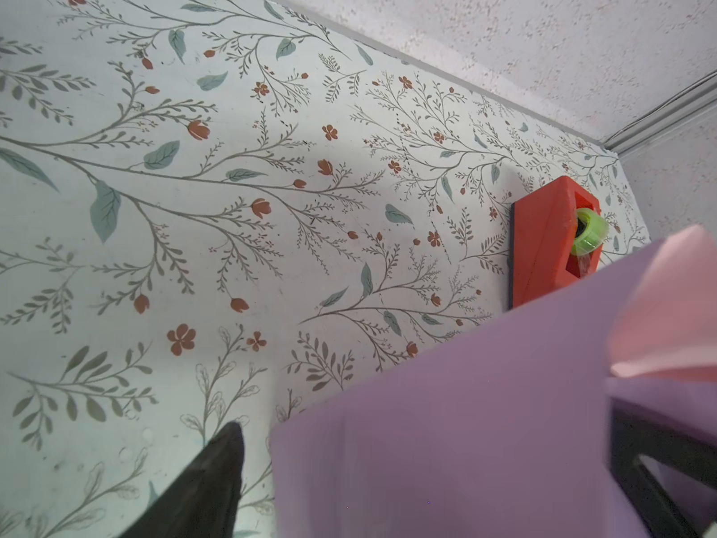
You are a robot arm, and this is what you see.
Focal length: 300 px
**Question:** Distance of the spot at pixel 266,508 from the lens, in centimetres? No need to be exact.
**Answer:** 18 centimetres

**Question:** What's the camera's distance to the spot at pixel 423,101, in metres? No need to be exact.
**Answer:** 0.38 metres

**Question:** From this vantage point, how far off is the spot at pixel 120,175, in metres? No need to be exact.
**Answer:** 0.20 metres

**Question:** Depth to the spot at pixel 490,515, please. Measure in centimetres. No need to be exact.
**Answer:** 7 centimetres

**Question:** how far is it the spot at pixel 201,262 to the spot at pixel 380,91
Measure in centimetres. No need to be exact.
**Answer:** 27 centimetres

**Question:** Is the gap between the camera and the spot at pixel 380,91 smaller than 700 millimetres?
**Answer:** yes

